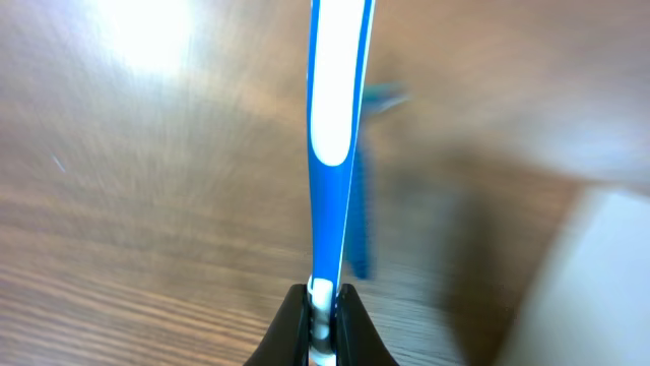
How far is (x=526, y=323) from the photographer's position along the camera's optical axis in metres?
0.234

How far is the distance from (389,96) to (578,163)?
0.139 m

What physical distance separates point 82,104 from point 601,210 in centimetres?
30.5

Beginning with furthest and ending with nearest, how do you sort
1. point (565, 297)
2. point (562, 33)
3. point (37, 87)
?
point (565, 297) → point (562, 33) → point (37, 87)

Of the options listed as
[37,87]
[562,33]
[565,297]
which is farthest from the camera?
[565,297]

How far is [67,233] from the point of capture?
0.184 metres

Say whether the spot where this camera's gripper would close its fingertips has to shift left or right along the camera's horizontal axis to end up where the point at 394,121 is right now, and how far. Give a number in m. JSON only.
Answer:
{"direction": "right", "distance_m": 0.041}

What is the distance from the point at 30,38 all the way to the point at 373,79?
0.560 feet

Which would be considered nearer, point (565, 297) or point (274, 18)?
point (274, 18)

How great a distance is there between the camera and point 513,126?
202mm

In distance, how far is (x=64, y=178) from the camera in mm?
176

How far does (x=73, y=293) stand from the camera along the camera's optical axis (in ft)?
0.638

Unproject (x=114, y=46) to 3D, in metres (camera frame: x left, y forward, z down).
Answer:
(0.105, 0.162, -0.069)

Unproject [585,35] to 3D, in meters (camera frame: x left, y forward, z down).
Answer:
(-0.153, 0.192, -0.088)

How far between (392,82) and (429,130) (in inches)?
1.43

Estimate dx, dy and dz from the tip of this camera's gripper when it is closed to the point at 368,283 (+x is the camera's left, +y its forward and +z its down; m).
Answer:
(-0.029, 0.124, 0.032)

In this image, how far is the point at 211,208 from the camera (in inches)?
7.54

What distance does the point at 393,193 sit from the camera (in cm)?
20.4

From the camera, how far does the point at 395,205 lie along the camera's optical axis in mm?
206

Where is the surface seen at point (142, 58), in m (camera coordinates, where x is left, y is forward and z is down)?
(0.093, 0.166, -0.064)

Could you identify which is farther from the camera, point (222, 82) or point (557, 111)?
point (557, 111)

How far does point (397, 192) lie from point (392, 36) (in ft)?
0.295

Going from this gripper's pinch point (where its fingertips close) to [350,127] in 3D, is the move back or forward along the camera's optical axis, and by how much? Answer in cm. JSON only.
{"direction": "back", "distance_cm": 3.1}

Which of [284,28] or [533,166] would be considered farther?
[533,166]

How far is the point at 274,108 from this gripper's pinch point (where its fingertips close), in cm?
11.7

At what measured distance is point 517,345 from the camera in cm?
23.7

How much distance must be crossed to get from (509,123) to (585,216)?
8.2 centimetres
